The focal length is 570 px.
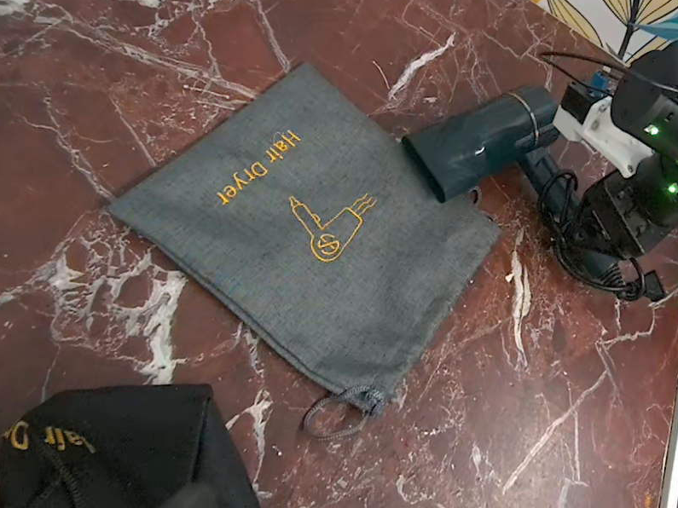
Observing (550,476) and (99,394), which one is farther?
(550,476)

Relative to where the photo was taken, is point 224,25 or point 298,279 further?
point 224,25

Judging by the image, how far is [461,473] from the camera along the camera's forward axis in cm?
46.5

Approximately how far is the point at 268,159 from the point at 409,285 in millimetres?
161

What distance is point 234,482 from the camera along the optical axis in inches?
13.49

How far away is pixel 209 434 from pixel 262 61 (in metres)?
0.36

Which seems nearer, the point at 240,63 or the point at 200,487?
the point at 200,487

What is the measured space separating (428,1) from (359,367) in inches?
15.86

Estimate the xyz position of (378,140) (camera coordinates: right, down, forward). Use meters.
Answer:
(0.040, -0.102, 0.552)

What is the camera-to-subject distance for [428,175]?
1.769ft

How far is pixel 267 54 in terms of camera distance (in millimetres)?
577

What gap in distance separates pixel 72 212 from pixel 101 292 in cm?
6.4

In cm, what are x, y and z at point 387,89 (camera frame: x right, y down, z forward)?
(5.1, -15.8, 58.5)

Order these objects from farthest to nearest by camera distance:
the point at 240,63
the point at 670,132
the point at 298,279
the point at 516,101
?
the point at 240,63
the point at 516,101
the point at 298,279
the point at 670,132

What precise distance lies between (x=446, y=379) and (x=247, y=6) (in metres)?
0.39

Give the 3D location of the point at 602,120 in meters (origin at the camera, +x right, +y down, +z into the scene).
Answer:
(0.222, -0.105, 0.444)

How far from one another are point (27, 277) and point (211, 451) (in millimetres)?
224

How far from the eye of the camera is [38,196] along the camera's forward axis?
49.7 cm

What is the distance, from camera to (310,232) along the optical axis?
0.52 meters

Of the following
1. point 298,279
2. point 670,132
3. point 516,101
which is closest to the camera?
point 670,132

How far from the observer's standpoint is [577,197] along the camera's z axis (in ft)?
1.74

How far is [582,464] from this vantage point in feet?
1.57

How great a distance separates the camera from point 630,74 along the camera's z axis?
1.134 ft
